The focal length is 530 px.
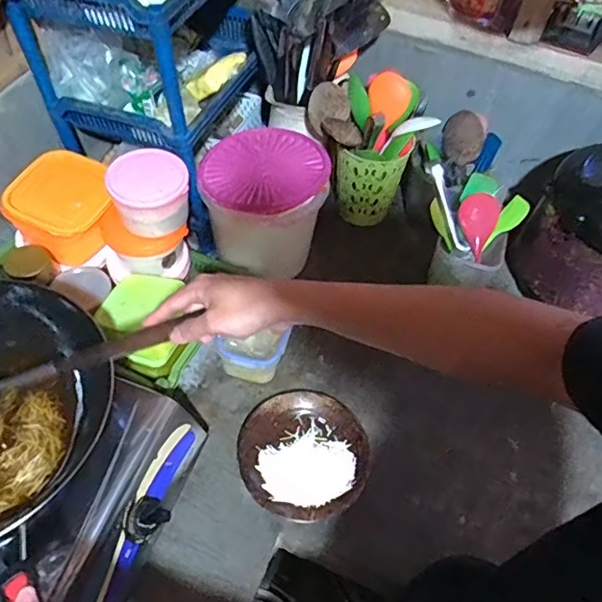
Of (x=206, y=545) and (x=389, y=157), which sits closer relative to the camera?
(x=206, y=545)

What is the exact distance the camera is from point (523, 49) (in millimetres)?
925

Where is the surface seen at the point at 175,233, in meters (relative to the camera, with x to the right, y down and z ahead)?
(-0.187, -0.101, 0.794)

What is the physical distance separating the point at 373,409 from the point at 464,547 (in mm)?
231

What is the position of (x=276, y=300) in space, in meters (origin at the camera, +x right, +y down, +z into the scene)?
(-0.022, 0.000, 0.477)

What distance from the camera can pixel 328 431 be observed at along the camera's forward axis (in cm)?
80.6

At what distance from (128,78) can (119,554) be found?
0.76 metres

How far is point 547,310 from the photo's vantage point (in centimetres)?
43.4

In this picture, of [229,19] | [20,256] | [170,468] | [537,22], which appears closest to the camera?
[170,468]

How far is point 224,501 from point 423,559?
28.5cm

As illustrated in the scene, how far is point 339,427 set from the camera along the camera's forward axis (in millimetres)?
810

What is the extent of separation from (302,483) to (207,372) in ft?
0.77

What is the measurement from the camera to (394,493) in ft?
2.52

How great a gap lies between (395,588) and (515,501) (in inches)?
8.42

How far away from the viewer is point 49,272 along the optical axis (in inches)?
31.95

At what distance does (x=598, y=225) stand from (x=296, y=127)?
52.6 centimetres

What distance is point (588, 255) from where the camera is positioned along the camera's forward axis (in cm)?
83.1

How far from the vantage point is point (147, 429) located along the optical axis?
680 millimetres

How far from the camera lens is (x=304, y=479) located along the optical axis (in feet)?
2.50

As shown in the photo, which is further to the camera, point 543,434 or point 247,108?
point 247,108

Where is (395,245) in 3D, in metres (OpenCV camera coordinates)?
(0.188, -0.110, 1.055)

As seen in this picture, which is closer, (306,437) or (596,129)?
(306,437)

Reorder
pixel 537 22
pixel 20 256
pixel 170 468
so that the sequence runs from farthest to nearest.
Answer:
pixel 537 22, pixel 20 256, pixel 170 468
